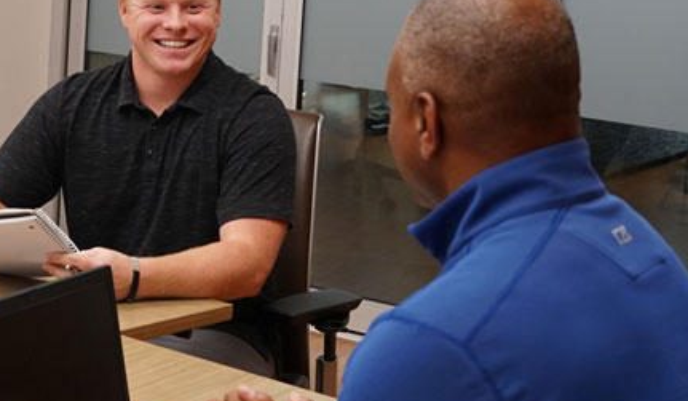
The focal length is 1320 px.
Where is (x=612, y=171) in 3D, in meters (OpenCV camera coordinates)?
(0.84, -0.09, 4.11)

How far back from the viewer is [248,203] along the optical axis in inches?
96.5

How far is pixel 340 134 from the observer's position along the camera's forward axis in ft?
15.0

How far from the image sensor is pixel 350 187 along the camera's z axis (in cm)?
458

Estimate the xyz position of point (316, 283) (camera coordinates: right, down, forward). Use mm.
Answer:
(-96, 293, 4657)

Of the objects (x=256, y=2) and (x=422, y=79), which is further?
(x=256, y=2)

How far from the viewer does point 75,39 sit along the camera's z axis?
5065 mm

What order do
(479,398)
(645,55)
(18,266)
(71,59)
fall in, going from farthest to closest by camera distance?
(71,59) > (645,55) > (18,266) > (479,398)

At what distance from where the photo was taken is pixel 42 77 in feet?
16.6

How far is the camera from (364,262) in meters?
4.58

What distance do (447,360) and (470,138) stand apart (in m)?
0.22

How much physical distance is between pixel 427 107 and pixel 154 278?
114cm

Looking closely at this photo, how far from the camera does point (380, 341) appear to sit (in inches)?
45.8

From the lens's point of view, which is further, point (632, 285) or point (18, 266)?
point (18, 266)

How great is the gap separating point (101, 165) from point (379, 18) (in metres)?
1.92

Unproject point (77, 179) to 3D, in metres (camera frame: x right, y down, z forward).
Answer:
(-0.53, -0.04, 2.64)

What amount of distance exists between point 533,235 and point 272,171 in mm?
1366

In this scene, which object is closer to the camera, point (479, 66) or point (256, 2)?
point (479, 66)

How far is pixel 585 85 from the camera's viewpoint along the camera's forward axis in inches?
158

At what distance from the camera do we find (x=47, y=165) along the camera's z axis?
2662mm

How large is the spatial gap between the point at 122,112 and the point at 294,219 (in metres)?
0.41

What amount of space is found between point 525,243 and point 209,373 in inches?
35.4

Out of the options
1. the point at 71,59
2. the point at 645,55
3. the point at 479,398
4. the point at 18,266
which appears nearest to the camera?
the point at 479,398
